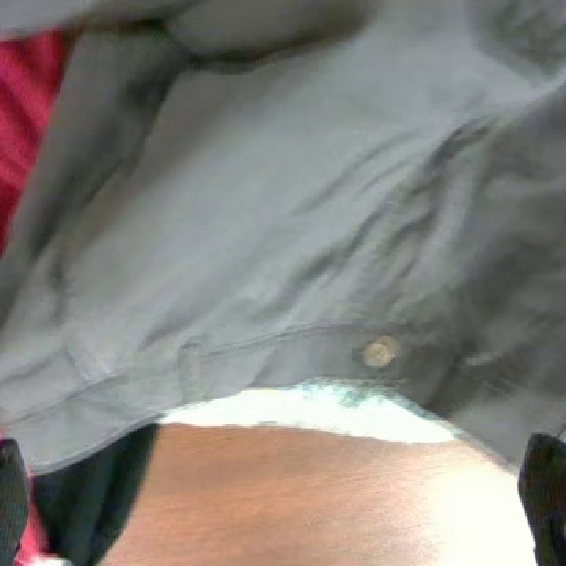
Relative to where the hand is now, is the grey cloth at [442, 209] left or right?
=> right
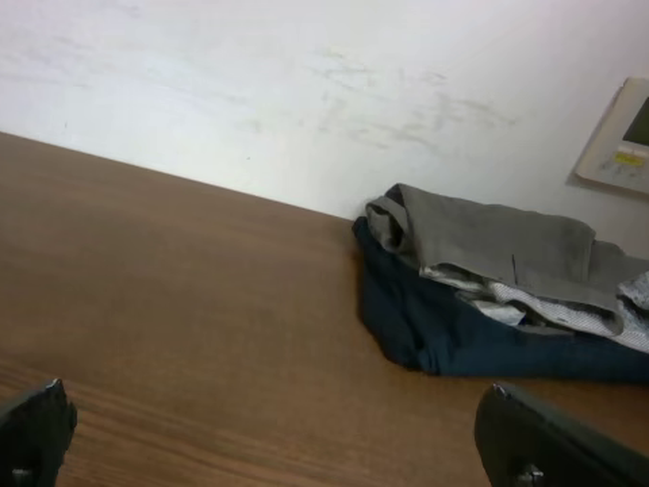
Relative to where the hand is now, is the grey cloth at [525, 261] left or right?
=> right
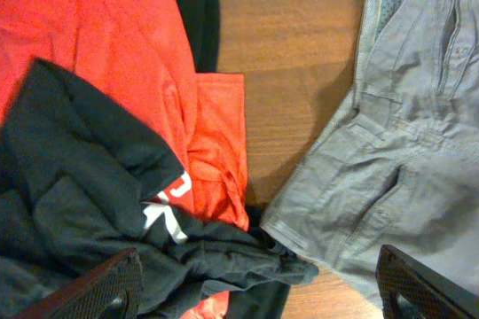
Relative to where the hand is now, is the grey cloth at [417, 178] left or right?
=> right
